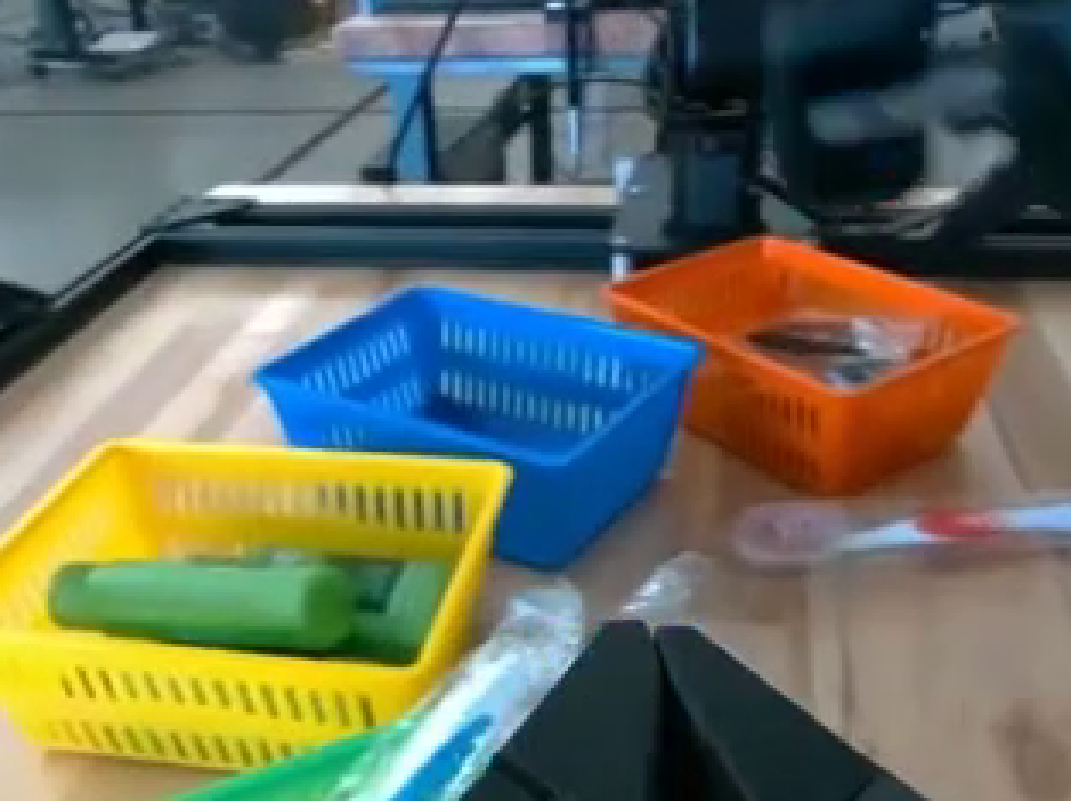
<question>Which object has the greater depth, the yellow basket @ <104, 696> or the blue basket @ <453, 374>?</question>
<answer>The blue basket lies farther out.</answer>
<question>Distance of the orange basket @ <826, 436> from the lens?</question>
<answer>I'd say 42.3cm.</answer>
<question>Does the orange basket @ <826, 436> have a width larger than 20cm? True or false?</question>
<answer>false</answer>
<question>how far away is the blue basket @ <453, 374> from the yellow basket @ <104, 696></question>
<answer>Roughly 24.1cm in a straight line.</answer>
